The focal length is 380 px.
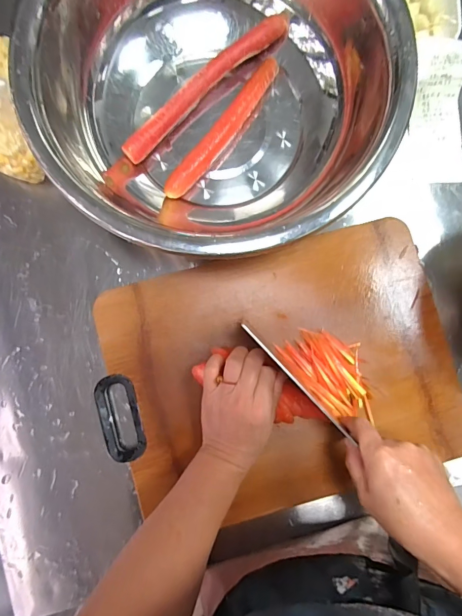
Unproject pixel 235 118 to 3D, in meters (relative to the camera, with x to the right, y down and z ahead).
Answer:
(0.006, -0.233, 0.468)

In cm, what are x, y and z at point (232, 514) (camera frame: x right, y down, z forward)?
(0.1, 23.7, 43.4)

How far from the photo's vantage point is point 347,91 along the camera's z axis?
435mm

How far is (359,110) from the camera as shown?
1.385 ft

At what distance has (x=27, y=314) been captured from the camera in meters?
0.465

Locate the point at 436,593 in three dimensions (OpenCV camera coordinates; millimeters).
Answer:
(180, 249, 331)

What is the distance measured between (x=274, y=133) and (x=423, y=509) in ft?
1.437

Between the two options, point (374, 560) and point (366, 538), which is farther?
point (366, 538)

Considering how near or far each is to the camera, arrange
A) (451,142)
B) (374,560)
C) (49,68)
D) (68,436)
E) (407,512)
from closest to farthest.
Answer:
1. (407,512)
2. (374,560)
3. (49,68)
4. (68,436)
5. (451,142)

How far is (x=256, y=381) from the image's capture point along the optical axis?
1.255 feet

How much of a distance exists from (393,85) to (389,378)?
0.316 meters

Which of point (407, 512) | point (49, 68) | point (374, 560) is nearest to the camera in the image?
point (407, 512)

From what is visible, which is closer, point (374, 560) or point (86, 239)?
point (374, 560)

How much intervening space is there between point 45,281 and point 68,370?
4.46 inches

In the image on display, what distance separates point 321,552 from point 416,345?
0.249 meters

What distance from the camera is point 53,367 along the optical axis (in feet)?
1.504

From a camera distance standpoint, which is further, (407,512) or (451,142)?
(451,142)

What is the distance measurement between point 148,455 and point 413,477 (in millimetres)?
274

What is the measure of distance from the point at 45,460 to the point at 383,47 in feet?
1.940

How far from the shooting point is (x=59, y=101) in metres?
0.390

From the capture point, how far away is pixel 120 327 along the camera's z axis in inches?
17.38

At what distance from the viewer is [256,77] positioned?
0.470 meters

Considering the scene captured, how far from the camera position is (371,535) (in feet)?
1.298
